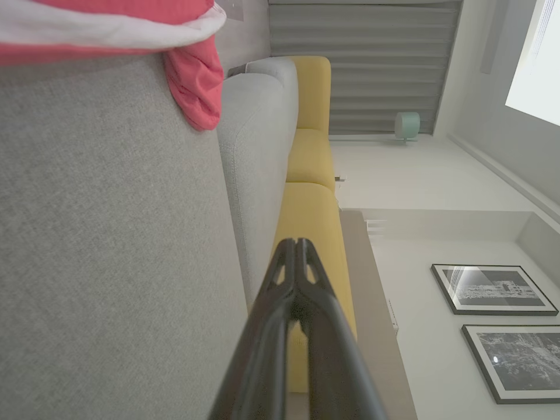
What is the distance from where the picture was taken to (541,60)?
2354mm

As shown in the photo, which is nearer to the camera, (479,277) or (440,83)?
(479,277)

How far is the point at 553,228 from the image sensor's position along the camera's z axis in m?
1.801

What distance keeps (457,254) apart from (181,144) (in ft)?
7.486

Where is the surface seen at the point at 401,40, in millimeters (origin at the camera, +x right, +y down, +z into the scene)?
(1392, -1955, 3247)

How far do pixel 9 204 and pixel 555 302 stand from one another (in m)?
2.370

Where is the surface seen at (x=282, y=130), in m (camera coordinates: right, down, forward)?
(0.010, -0.350, 1.281)

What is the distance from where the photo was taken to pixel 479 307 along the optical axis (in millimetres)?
1566

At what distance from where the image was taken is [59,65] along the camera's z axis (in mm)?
142

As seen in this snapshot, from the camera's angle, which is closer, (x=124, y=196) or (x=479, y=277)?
(x=124, y=196)

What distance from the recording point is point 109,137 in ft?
0.579

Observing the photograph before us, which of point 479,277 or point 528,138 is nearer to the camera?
point 479,277

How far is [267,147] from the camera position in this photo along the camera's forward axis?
0.900 metres

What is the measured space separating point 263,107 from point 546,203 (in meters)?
2.379

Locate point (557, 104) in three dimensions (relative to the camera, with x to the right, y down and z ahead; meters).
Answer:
(2.281, -0.873, 2.173)

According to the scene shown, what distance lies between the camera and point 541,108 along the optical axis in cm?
233.1

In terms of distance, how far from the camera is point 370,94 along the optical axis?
357.5cm

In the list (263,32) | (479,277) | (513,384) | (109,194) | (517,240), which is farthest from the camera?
(263,32)

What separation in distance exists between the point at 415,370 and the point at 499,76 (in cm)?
310.8

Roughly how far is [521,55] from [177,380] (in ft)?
11.421

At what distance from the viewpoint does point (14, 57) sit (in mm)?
93

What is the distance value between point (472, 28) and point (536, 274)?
2.806 meters

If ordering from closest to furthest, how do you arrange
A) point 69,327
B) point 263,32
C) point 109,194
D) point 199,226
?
point 69,327 < point 109,194 < point 199,226 < point 263,32
